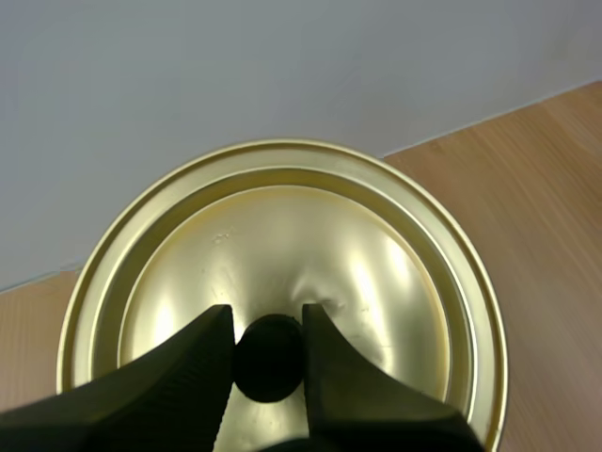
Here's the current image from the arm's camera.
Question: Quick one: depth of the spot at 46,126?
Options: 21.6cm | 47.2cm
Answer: 21.6cm

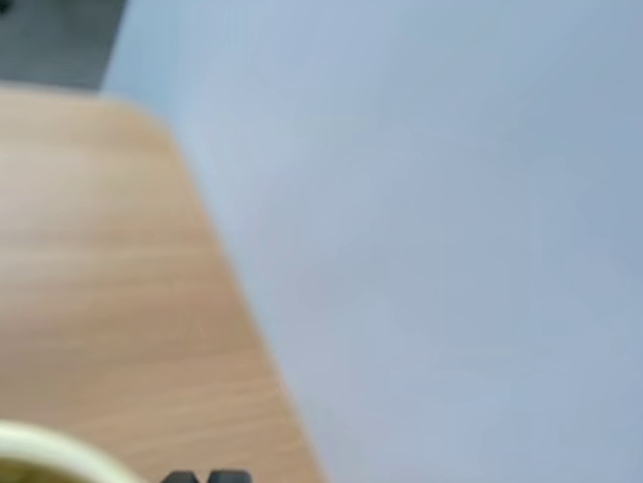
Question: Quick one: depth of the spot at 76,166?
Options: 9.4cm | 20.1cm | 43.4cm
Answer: 43.4cm

